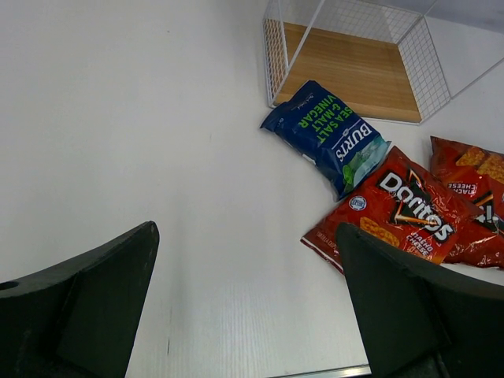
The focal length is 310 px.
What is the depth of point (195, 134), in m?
0.448
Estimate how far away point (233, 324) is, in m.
0.365
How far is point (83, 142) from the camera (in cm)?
40.1
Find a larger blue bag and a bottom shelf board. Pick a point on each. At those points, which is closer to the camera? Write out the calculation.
Larger blue bag: pixel (316, 122), depth: about 45.1 cm
Bottom shelf board: pixel (363, 70), depth: about 57.5 cm
Comparison: 45.1 < 57.5
Answer: larger blue bag
